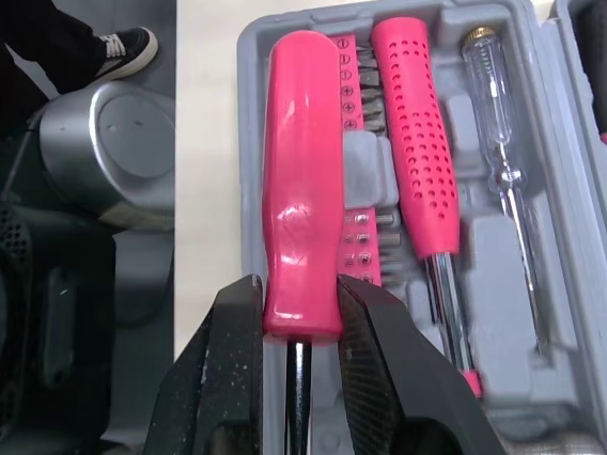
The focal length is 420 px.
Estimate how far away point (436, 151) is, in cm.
15.6
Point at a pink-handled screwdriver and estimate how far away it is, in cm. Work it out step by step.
Location: (425, 172)
Endpoints: (402, 212), (457, 202)
Apparent span = sqrt((457 - 402)^2 + (212 - 202)^2) = 56 px
Real span ≈ 2.0 cm
Depth = focal length * real span / apparent span = 420 * 2.0 / 56 = 15.0 cm
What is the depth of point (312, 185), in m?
0.099
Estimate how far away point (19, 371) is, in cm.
18.2
